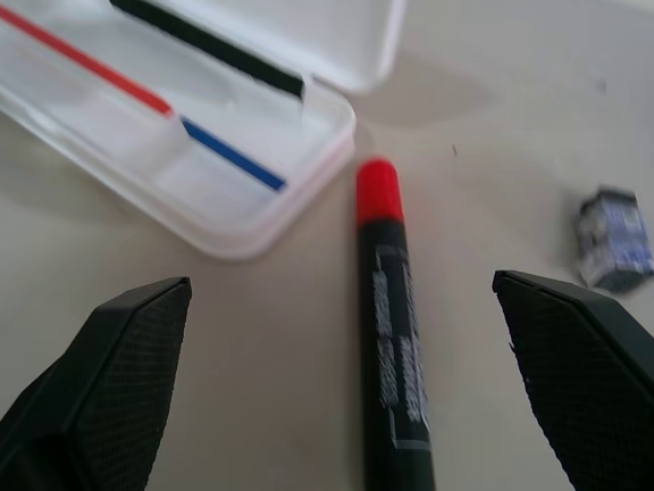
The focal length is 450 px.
how far away is the spot at x=534, y=158 from the camera in this shot
(Unit: cm) approx. 20.4 centimeters
From where this photo was taken, how far away is the spot at x=82, y=236 (cm)? approx. 16.6 centimeters
In this picture, how far from the camera is the spot at x=166, y=251 (cm)? approx. 16.5 centimeters
depth from camera for the spot at x=497, y=91
(Unit: cm) approx. 22.8 centimeters
Guess how far the spot at x=626, y=261 is from the lens. (Unit: cm) approx. 15.3 centimeters
Check which of the spot at x=301, y=227 and the spot at x=630, y=402 is farther from the camera. the spot at x=301, y=227
How much is the distance from the spot at x=301, y=227 to the spot at x=534, y=158 (cm)? approx. 11.2 centimeters
